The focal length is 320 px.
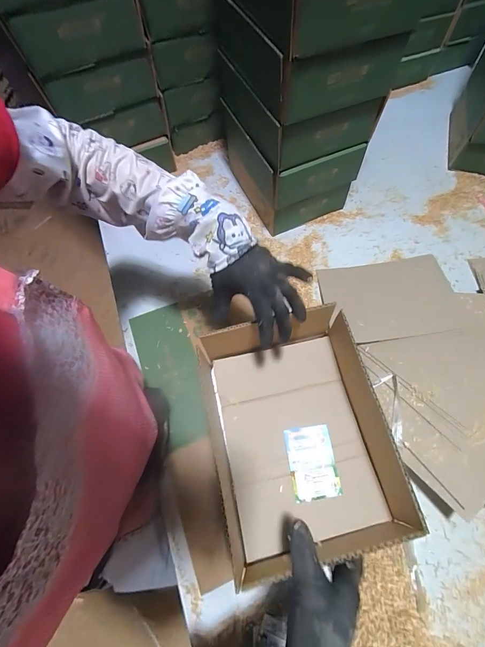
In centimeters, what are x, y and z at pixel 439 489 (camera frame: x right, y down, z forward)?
(28.2, 23.2, 46.4)

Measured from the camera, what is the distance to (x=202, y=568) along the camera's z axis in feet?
1.557

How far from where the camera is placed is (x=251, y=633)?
1.473ft

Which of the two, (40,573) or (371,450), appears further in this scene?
(371,450)

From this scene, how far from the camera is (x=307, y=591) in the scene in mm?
294

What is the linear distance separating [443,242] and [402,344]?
31.2cm

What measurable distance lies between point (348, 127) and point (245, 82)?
7.33 inches

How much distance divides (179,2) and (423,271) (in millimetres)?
690

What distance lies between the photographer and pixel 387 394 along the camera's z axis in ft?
1.763

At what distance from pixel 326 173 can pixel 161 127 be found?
1.290ft

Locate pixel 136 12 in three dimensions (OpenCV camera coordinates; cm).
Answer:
(-17.7, -52.2, 50.2)

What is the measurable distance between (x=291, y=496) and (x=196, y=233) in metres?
0.339

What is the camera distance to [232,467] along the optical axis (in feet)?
1.445

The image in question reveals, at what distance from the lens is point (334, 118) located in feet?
1.545

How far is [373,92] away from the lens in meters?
0.461

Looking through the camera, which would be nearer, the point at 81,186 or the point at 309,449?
the point at 81,186

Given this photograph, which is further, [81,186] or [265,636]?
[265,636]

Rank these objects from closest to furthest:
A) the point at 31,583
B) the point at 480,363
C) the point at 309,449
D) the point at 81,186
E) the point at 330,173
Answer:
the point at 31,583 → the point at 81,186 → the point at 309,449 → the point at 480,363 → the point at 330,173

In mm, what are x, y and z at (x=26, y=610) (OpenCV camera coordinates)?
(-129, 170, 215)

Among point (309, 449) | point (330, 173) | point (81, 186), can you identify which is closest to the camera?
point (81, 186)

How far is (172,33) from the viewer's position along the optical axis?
630 millimetres

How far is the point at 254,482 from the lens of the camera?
429 mm

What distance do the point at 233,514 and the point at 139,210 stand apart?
15.12 inches
